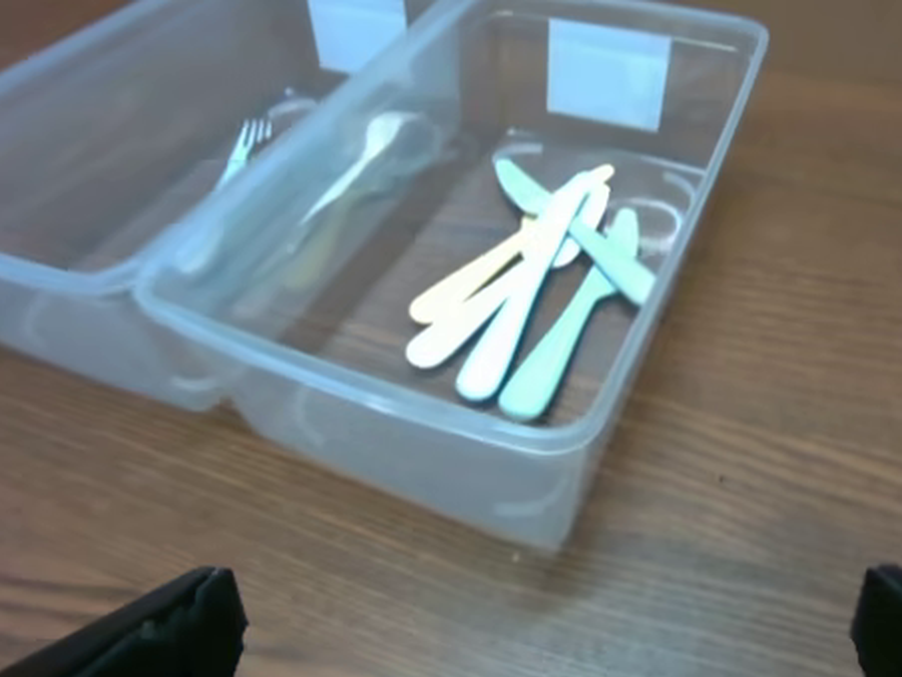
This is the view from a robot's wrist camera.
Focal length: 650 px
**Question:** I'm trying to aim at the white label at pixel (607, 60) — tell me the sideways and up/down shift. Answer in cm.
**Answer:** 4.1 to the right, 7.2 up

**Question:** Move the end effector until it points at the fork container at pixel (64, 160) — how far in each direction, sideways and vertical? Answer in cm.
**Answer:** 28.7 to the left, 1.9 up

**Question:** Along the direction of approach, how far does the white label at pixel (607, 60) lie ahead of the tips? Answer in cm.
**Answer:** 39.0

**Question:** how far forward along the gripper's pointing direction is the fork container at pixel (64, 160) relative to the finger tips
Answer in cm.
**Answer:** 32.3

